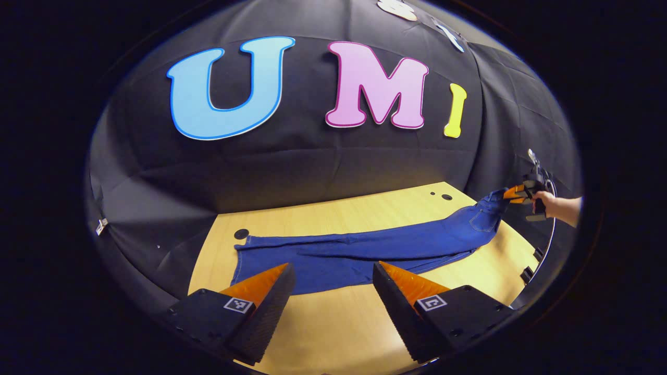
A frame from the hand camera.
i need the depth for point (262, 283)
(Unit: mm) 103mm
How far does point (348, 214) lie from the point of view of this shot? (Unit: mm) 554mm
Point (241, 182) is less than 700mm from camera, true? yep
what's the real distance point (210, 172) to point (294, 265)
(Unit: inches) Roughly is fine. 15in
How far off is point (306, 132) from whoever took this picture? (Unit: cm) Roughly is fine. 40cm
